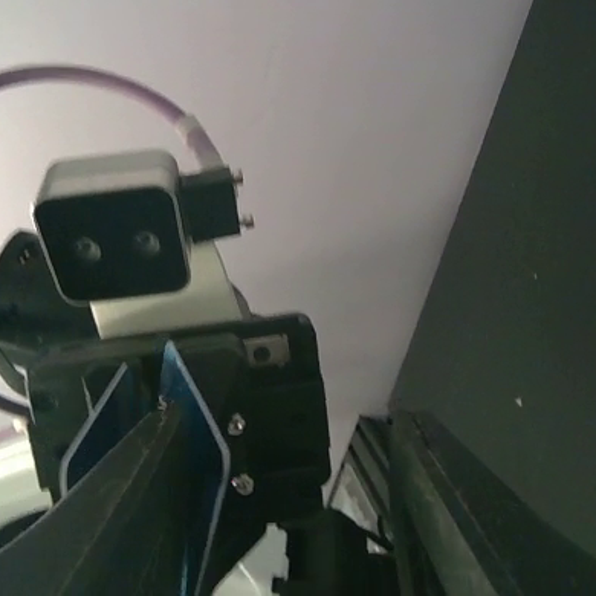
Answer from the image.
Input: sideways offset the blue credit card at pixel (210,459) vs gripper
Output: 1.1 cm to the left
